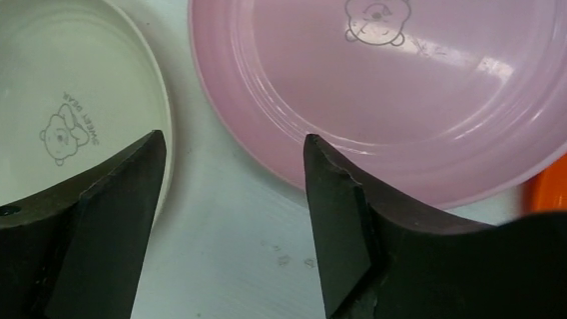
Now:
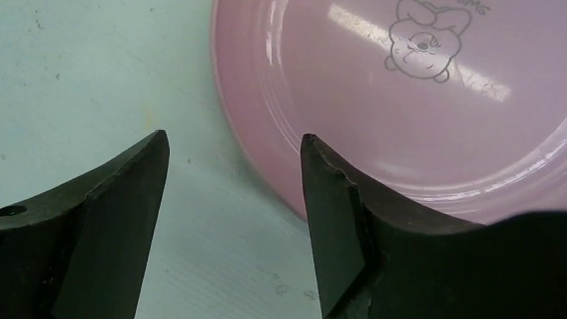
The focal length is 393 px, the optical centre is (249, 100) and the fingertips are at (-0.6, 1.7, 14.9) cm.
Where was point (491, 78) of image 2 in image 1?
[443, 38]
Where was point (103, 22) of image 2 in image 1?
[109, 43]
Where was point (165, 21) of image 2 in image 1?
[158, 32]
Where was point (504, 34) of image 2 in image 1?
out of view
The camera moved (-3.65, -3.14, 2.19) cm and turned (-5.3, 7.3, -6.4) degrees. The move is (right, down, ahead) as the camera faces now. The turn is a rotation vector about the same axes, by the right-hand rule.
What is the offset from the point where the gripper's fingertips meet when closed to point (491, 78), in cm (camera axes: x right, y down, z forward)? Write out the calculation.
Same point in image 1: (443, 38)
Lens distortion: small
Corrected for the turn = (443, 38) rotated by (5.3, -7.3, 6.4) degrees = (394, 23)
Shift in x = 394 - 491 = -97 px
Pixels from centre = 394 - 249 = 145 px
Depth = (focal length * move right - pixels from centre * move ahead) / shift = (393 * (-3.65) - 145 * 2.19) / (-97) = (-1434.45 - 317.55) / (-97) = -1752 / (-97) = 18.1 cm
Right of the camera = (x - centre x) * depth / focal length = (491 - 249) * 18.1 / 393 = 11.1 cm
Down from the camera = (y - centre y) * depth / focal length = (78 - 100) * 18.1 / 393 = -1.0 cm
Offset = (right, down, depth) - fingertips = (11.1, -1.0, 18.1) - (-0.6, 1.7, 14.9) = (11.7, -2.7, 3.2) cm
If I closed now, would that point be between the fingertips? no
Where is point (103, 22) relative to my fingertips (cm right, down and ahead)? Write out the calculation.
Same point in image 1: (109, 43)
Lens distortion: small
Corrected for the turn = (109, 43) rotated by (5.3, -7.3, 6.4) degrees = (56, -19)
Shift in x = 56 - 103 = -47 px
Pixels from centre = 56 - 249 = -193 px
Depth = (focal length * move right - pixels from centre * move ahead) / shift = (393 * (-3.65) - (-193) * 2.19) / (-47) = (-1434.45 - (-422.67)) / (-47) = -1011.78 / (-47) = 21.5 cm
Right of the camera = (x - centre x) * depth / focal length = (103 - 249) * 21.5 / 393 = -8.0 cm
Down from the camera = (y - centre y) * depth / focal length = (22 - 100) * 21.5 / 393 = -4.3 cm
Offset = (right, down, depth) - fingertips = (-8.0, -4.3, 21.5) - (-0.6, 1.7, 14.9) = (-7.4, -6.0, 6.6) cm
If I closed now, would that point be between the fingertips? no
